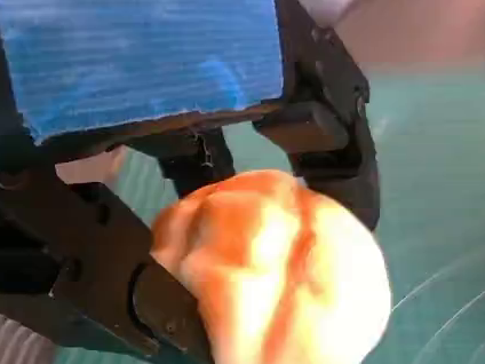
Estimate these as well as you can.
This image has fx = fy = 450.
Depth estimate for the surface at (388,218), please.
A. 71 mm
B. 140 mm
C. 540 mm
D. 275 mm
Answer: D.
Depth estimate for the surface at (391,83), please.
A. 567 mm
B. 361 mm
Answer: B.
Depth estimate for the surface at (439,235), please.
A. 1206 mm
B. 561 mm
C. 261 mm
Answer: C.
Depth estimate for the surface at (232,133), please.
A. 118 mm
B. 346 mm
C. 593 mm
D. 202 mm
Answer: B.
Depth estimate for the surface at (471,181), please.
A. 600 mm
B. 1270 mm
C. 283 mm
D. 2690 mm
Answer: C.
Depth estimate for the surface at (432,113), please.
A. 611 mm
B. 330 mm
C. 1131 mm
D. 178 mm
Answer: B.
